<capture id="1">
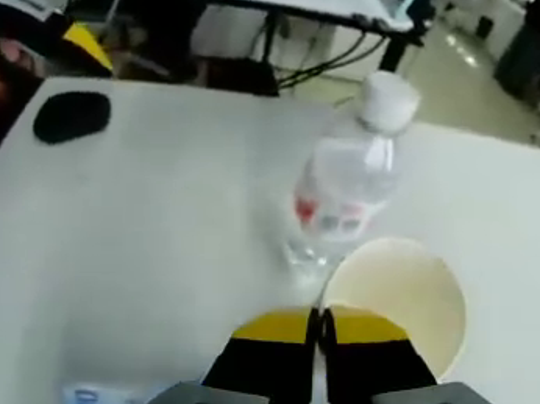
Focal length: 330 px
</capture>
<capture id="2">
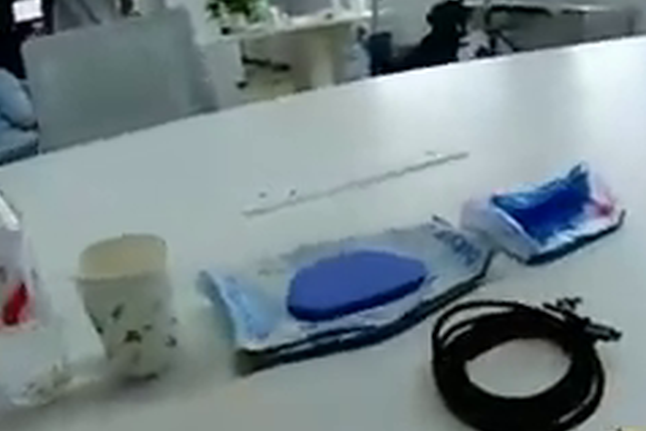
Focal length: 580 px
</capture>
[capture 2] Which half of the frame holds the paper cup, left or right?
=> Left
